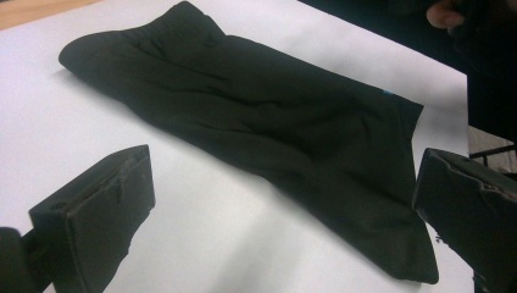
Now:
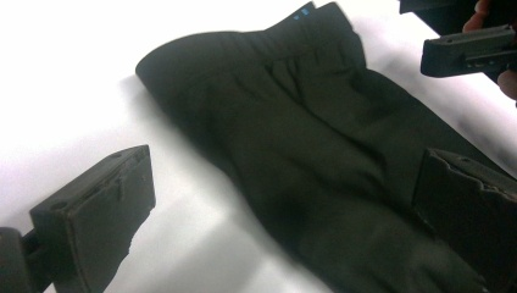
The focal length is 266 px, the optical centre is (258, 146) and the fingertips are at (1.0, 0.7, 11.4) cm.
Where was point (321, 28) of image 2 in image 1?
[178, 18]
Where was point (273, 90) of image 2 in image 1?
[141, 54]
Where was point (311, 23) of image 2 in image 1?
[170, 17]
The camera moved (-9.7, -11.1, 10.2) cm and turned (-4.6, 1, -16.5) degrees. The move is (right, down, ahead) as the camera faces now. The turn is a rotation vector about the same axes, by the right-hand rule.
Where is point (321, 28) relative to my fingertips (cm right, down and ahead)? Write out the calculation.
Same point in image 1: (178, 18)
Lens distortion: small
Corrected for the turn = (178, 18) rotated by (4.6, -1, 16.5) degrees = (214, -29)
Parallax in x = 214 - 321 = -107 px
Pixels from centre = 214 - 258 = -44 px
Depth = (focal length × move right - pixels from centre × move ahead) / parallax = (266 × (-9.7) - (-44) × 10.2) / (-107) = (-2580.2 - (-448.8)) / (-107) = -2131.4 / (-107) = 19.9 cm
Right of the camera = (x - centre x) × depth / focal length = (321 - 258) × 19.9 / 266 = 4.7 cm
Down from the camera = (y - centre y) × depth / focal length = (28 - 146) × 19.9 / 266 = -8.8 cm
Offset = (right, down, depth) - fingertips = (4.7, -8.8, 19.9) - (1.0, 0.7, 11.4) = (3.7, -9.5, 8.5) cm
Between the fingers? no
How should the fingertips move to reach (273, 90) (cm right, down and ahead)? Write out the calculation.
Same point in image 1: (141, 54)
Lens distortion: small
Corrected for the turn = (141, 54) rotated by (4.6, -1, 16.5) degrees = (167, -3)
Parallax in x = 167 - 273 = -106 px
Pixels from centre = 167 - 258 = -91 px
Depth = (focal length × move right - pixels from centre × move ahead) / parallax = (266 × (-9.7) - (-91) × 10.2) / (-106) = (-2580.2 - (-928.2)) / (-106) = -1652 / (-106) = 15.6 cm
Right of the camera = (x - centre x) × depth / focal length = (273 - 258) × 15.6 / 266 = 0.9 cm
Down from the camera = (y - centre y) × depth / focal length = (90 - 146) × 15.6 / 266 = -3.3 cm
Offset = (right, down, depth) - fingertips = (0.9, -3.3, 15.6) - (1.0, 0.7, 11.4) = (-0.1, -4.0, 4.2) cm
Between the fingers? no
